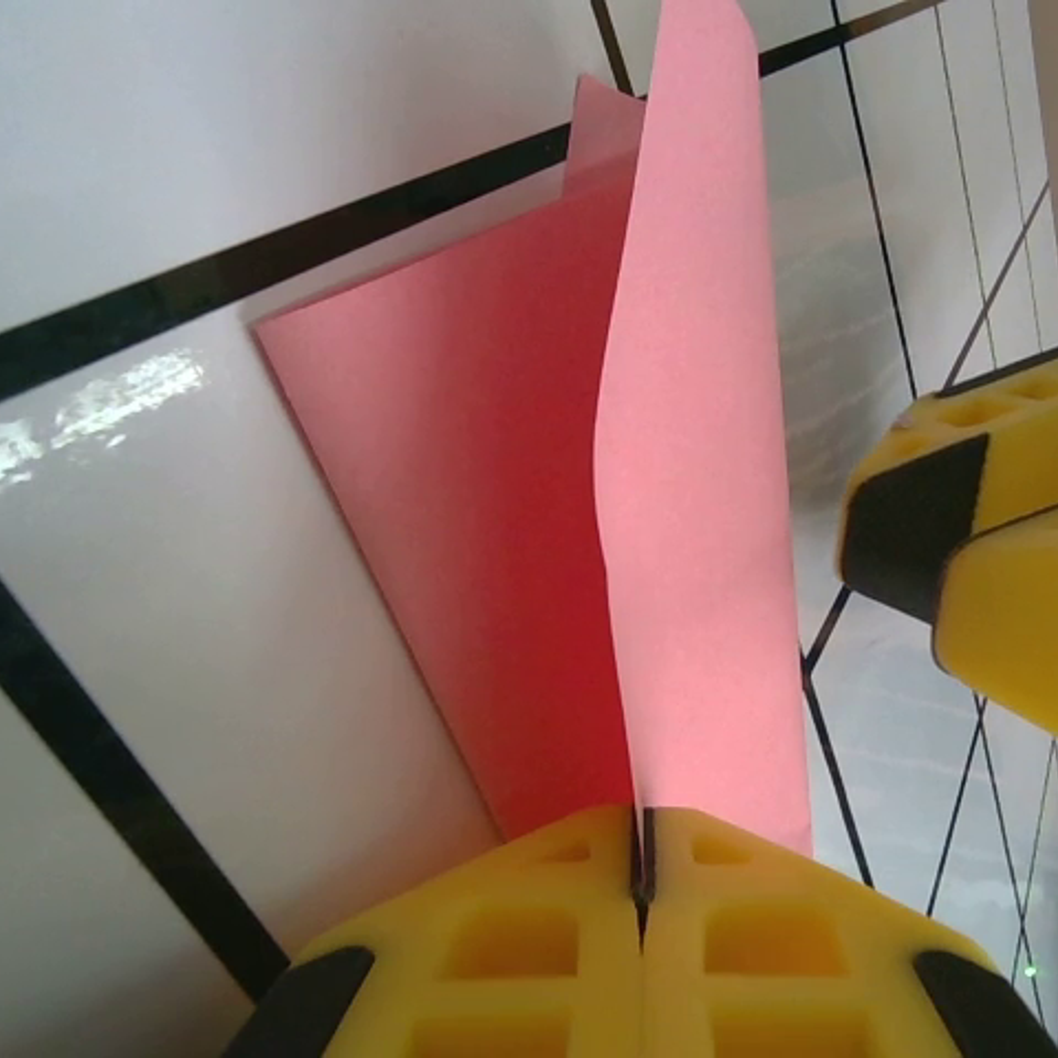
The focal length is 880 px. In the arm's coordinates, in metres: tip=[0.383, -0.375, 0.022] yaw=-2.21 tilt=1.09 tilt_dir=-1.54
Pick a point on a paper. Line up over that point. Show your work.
Paper: at (688, 486)
Spot straight below the gripper: (547, 836)
Gap right in the image ≈ 0.002 m
Gap up in the image ≈ 0.040 m
Image right, in the arm's axes = (cos(yaw), sin(yaw)) = (cos(-2.21), sin(-2.21)) = (-0.597, -0.803)
Image up, in the arm's axes = (-sin(yaw), cos(yaw)) = (0.803, -0.597)
Move = gap right · image right + gap up · image up = 0.002 · (-0.597, -0.803) + 0.040 · (0.803, -0.597) = (0.031, -0.025) m
New position = tip + move = (0.383, -0.375) + (0.031, -0.025) = (0.414, -0.400) m
Length of the move = √(0.031² + (-0.025)²) = 0.040 m
Lined up already (within 0.02 m)? 0.040 ≥ 0.02, so no
